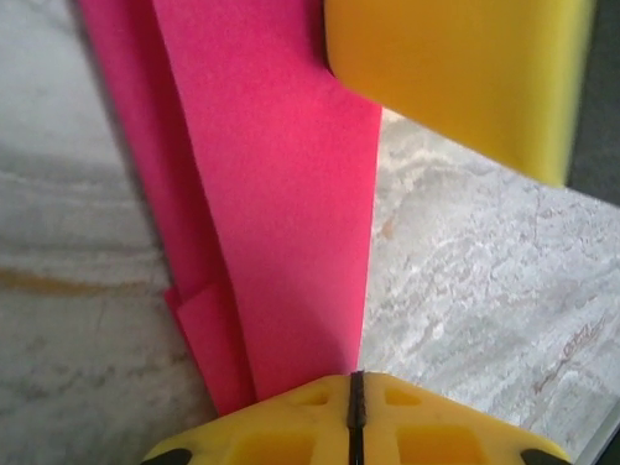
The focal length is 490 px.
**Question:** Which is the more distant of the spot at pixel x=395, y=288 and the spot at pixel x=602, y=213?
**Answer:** the spot at pixel x=602, y=213

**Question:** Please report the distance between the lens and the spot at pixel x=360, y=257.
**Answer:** 9.2cm

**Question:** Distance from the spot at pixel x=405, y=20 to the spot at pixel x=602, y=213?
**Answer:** 17.0cm

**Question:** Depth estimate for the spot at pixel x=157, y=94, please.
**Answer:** 6.2cm

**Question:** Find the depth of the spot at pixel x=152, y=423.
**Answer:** 7.4cm

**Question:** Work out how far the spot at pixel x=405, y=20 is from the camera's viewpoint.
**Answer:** 6.1cm

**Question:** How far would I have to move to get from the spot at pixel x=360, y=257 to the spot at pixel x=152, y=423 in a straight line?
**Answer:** 4.4cm

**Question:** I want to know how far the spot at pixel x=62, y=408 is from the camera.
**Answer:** 6.5cm

